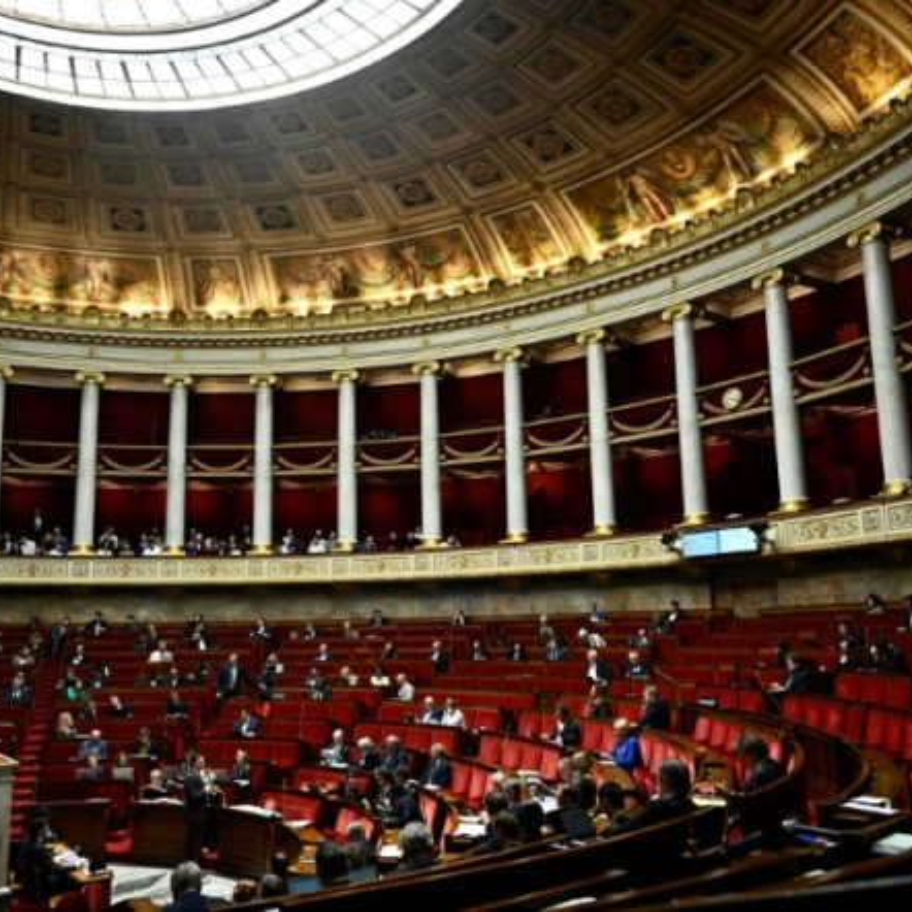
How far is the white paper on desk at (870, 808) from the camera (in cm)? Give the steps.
Edge pixels: (843, 803), (897, 813)
Actual span ≈ 29.3 cm
Span in pixels = √((897 - 843)² + (813 - 803)²) = 55 px
Focal length ≈ 910 px
Depth = focal length · actual span / span in pixels = 910 · 29.3 / 55 = 484.8 cm
